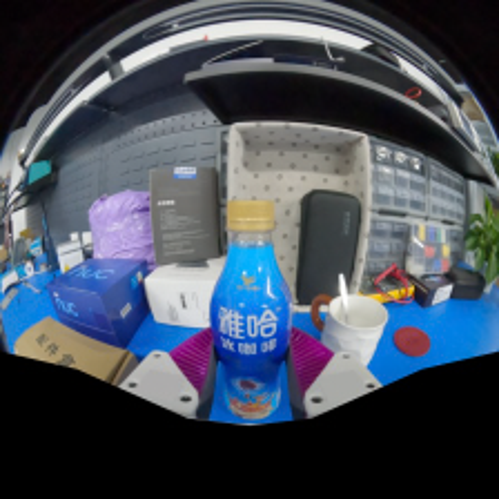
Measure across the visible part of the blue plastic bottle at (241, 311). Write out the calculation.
Actual size ≈ 4.6 cm
Edge pixels: (210, 311), (290, 311)
Apparent size = 290 - 210 = 80 px
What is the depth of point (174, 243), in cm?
37.3
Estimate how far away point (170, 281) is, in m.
0.307
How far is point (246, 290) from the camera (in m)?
0.099
